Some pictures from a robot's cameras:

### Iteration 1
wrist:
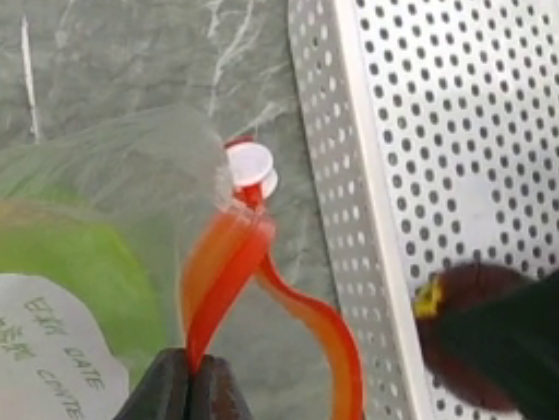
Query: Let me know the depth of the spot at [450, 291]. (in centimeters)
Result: 38.2

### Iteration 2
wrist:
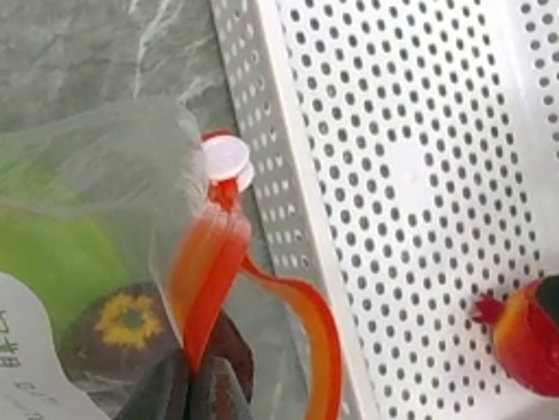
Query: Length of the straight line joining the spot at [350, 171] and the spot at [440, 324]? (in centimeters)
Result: 10.1
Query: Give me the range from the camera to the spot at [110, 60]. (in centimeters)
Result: 40.4
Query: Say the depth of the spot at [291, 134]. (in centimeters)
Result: 34.9

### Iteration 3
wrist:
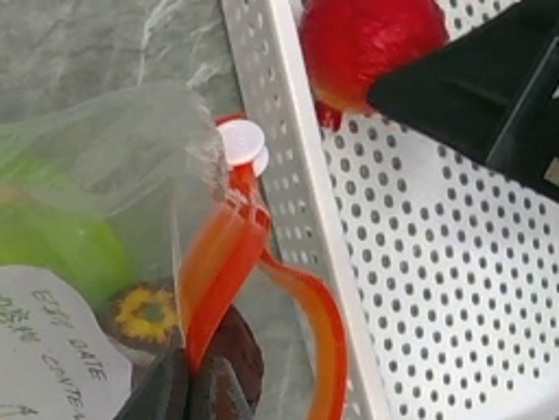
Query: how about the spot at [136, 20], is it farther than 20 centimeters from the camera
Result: Yep
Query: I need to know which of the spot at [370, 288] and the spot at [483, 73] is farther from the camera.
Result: spot at [370, 288]
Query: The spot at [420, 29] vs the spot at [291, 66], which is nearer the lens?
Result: spot at [291, 66]
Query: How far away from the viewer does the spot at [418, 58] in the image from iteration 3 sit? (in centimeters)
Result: 36.2
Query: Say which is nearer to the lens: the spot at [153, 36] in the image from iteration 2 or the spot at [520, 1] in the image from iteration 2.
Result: spot at [153, 36] in the image from iteration 2
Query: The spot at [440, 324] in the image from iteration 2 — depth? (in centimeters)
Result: 48.0
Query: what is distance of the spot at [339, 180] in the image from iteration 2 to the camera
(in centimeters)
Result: 45.5
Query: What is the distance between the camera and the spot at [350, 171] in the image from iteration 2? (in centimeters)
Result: 45.9
